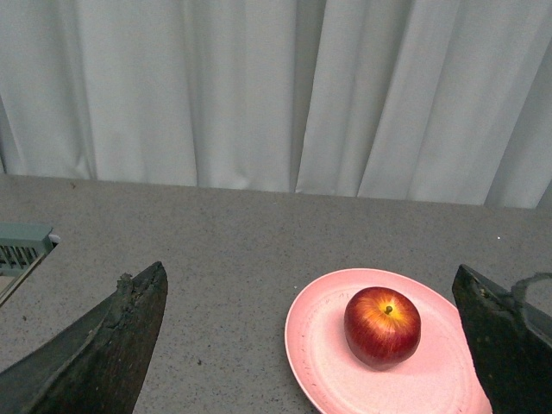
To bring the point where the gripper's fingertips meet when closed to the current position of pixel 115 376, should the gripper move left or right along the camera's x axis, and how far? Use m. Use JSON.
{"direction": "left", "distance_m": 0.045}

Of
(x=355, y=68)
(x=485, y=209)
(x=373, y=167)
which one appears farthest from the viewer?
(x=485, y=209)

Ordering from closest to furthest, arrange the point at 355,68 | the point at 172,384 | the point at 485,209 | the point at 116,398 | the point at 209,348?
the point at 116,398, the point at 172,384, the point at 209,348, the point at 355,68, the point at 485,209

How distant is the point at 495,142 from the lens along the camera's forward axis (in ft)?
2.105

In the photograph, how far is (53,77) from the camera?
0.597m

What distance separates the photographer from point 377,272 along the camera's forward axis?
0.475 metres

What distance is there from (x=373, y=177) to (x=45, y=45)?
2.042 feet

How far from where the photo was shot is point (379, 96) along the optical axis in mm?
598

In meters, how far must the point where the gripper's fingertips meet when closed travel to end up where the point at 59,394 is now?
0.065

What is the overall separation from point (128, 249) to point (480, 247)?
58.3cm

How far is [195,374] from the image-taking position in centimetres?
36.3

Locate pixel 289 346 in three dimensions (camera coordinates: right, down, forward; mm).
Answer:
(15, 145, 373)

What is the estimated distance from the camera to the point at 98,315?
74 mm

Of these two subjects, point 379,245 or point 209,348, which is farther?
point 379,245

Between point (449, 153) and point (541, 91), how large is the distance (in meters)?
0.180

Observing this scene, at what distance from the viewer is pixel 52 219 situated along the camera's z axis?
1.910 ft

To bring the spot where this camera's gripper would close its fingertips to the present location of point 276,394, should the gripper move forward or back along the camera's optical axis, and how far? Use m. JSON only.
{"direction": "forward", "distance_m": 0.249}

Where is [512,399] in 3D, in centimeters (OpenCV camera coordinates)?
(5.4, 4.2, 7.7)

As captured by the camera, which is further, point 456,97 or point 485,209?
point 485,209

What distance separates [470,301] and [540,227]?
733mm

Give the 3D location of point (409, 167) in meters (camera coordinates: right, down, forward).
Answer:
(0.256, -0.085, 0.657)

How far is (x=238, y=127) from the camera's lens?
0.633m

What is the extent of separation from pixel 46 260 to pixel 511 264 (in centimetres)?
72.7

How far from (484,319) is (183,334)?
0.377 meters

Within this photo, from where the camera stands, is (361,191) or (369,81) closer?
(369,81)

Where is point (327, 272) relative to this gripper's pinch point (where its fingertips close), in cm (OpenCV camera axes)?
(6.7, 7.1, 40.8)

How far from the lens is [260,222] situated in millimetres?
609
